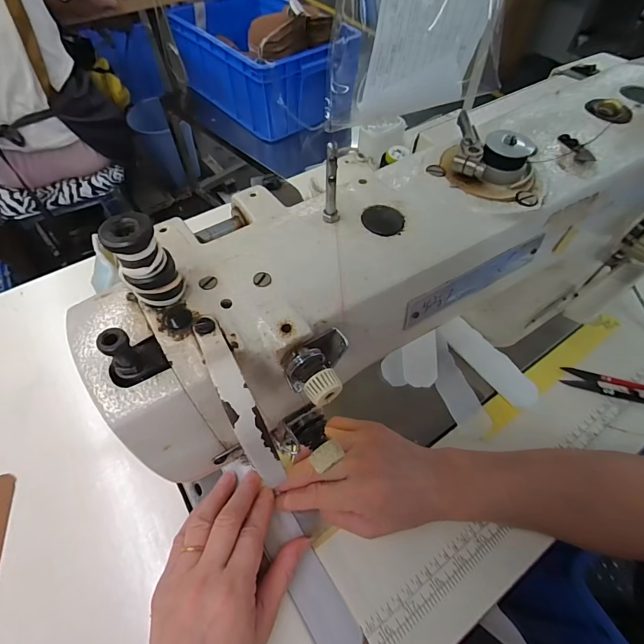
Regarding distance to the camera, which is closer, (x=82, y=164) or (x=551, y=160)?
(x=551, y=160)

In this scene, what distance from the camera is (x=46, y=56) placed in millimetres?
871

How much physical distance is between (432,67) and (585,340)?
17.27 inches

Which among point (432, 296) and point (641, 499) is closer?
point (432, 296)

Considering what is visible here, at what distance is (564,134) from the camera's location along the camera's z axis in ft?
0.735

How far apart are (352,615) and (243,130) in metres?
1.305

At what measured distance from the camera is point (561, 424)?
35.5cm

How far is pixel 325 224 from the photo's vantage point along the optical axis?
180mm

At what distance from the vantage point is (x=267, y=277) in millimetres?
160

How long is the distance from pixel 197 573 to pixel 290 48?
48.21 inches

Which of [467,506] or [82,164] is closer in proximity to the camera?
[467,506]

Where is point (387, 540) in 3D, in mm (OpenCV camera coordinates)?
(53, 179, 295)

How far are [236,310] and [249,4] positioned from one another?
71.52 inches

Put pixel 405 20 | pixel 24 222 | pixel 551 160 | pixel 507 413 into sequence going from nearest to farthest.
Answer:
1. pixel 551 160
2. pixel 507 413
3. pixel 405 20
4. pixel 24 222

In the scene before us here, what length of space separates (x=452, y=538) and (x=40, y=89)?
48.83 inches

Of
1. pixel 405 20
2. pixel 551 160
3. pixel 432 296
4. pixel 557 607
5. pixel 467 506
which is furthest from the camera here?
pixel 557 607

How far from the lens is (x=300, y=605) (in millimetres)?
272

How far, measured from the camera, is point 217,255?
16.8 cm

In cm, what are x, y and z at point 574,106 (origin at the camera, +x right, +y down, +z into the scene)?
(17.2, -14.7, 24.9)

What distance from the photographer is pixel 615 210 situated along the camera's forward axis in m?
0.311

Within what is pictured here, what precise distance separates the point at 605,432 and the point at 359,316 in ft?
1.116

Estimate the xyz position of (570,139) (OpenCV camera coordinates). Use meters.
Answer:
(0.151, -0.111, 0.221)

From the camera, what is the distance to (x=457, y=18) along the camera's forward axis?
50.3cm
